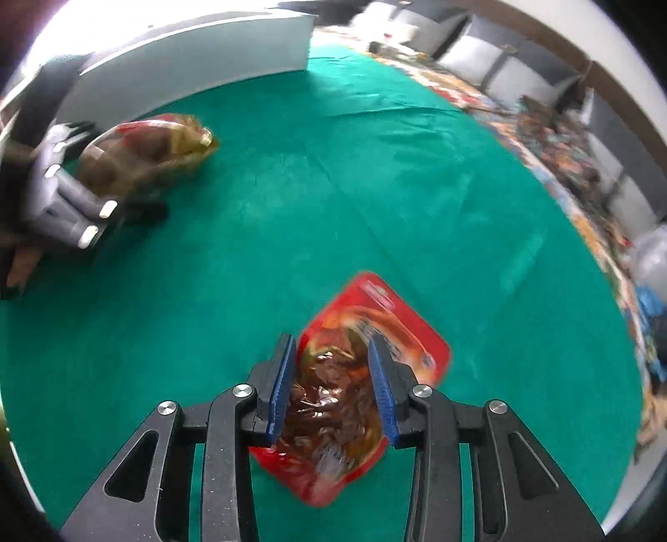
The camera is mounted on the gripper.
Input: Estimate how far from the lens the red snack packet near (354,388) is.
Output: It's 10.3 cm away.
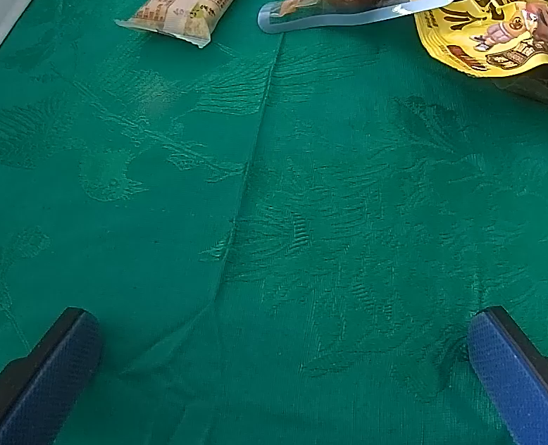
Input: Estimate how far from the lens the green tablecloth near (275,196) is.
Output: It's 13.5 cm away.
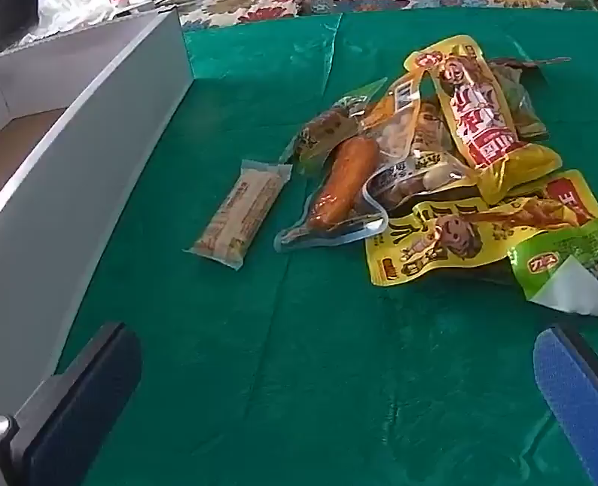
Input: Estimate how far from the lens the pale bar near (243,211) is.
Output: It's 32.6 cm away.
